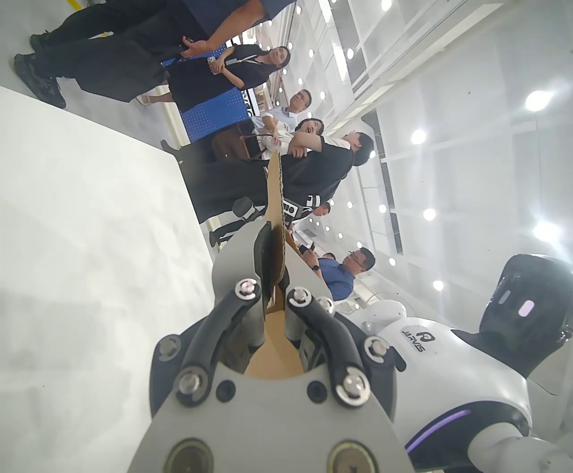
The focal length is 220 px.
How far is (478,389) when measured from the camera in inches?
13.33

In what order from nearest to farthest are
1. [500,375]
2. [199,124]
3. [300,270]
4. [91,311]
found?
[300,270] → [91,311] → [500,375] → [199,124]

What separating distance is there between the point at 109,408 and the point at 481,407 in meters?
0.560

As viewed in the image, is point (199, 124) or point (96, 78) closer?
point (96, 78)

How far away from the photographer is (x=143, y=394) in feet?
1.001

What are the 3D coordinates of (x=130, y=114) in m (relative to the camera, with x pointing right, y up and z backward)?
(-1.274, 1.122, -1.831)

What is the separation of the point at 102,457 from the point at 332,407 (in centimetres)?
31.8

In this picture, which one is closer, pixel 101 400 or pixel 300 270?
pixel 300 270

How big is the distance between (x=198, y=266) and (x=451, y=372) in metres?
0.688

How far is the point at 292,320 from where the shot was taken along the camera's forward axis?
0.086 m

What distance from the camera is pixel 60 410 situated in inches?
7.20

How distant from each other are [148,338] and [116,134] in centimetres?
41.9

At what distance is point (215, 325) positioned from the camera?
0.072 m

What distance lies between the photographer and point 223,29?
2.967 ft

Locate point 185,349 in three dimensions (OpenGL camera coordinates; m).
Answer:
(-0.029, -0.036, -0.069)

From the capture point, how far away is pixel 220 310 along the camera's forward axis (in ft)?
0.254

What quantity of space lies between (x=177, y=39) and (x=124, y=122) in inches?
42.85

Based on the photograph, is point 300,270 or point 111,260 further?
point 111,260

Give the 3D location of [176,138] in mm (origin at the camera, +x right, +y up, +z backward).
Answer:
(-1406, 1475, -3038)

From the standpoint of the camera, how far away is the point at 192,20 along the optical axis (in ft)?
2.802

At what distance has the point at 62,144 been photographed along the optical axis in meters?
0.287

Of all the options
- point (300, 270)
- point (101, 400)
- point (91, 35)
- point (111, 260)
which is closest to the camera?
point (300, 270)

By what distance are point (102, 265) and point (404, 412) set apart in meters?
0.573
